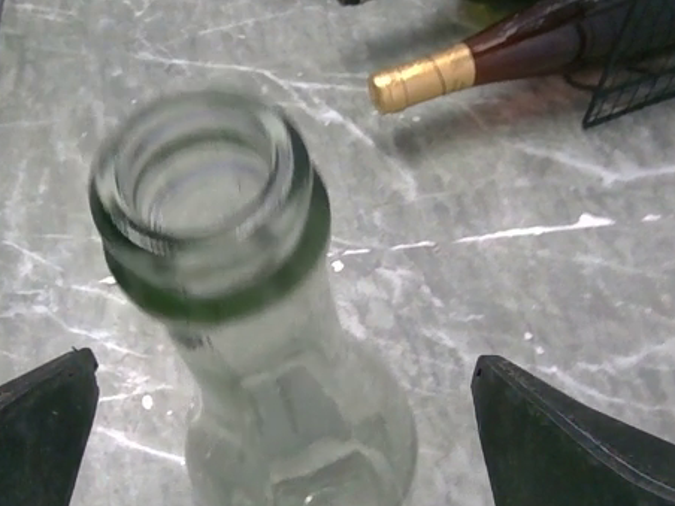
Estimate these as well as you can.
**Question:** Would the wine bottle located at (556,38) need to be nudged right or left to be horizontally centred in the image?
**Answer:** left

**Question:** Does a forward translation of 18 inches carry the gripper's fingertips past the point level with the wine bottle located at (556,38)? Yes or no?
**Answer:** yes

